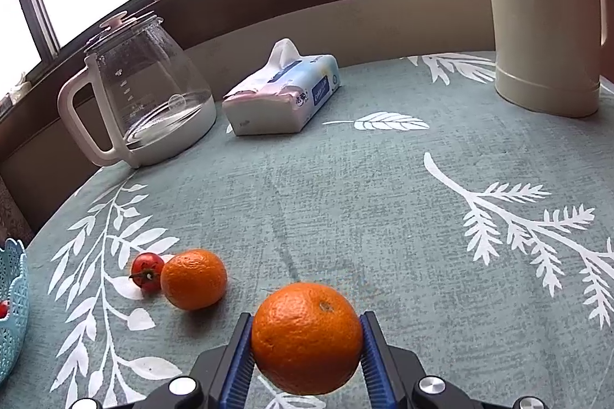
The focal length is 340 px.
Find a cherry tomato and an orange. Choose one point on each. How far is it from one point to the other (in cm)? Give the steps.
Cherry tomato: pixel (147, 270), depth ≈ 21.2 cm
Orange: pixel (308, 346), depth ≈ 9.5 cm
Gap across the image ≈ 11.0 cm
Depth gap = 21.2 − 9.5 = 11.7 cm
Total distance = √(gap across the image² + depth gap²) = √(11.0² + 11.7²) = 16.1 cm
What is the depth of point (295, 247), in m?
0.213
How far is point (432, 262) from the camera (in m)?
0.174
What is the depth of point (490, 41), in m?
0.437
